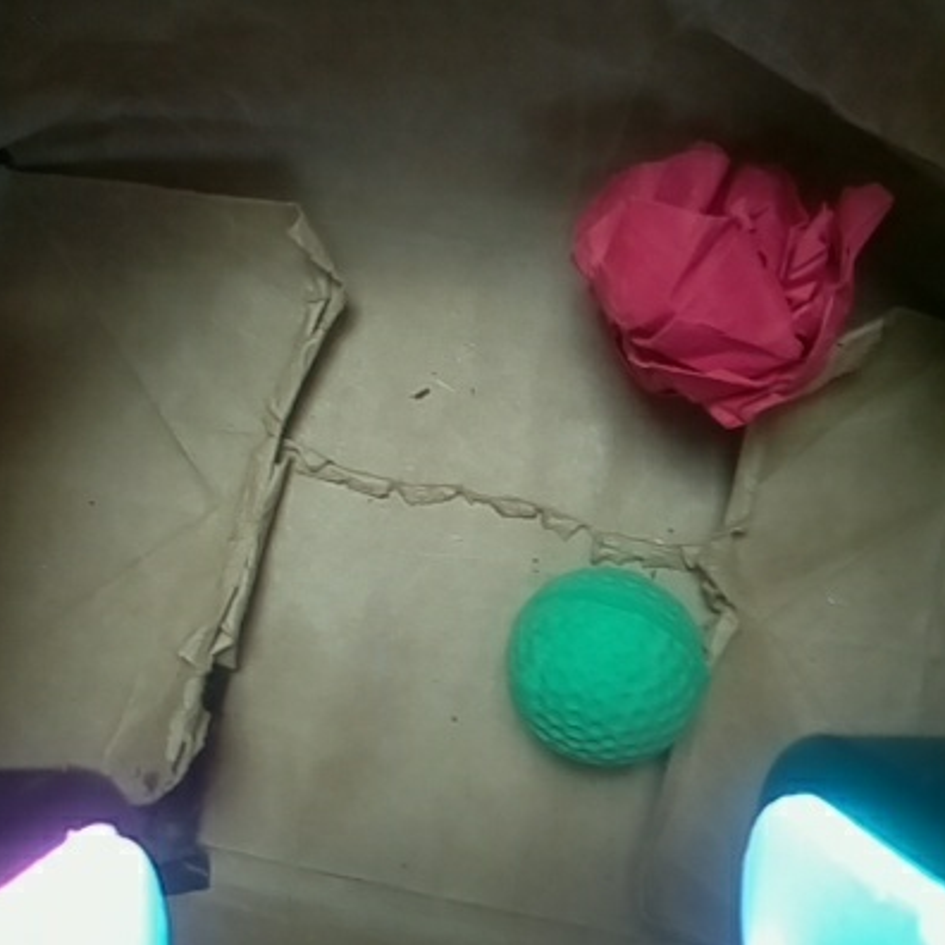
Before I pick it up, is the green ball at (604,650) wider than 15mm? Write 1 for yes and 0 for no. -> 1
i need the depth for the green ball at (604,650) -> 14.5cm
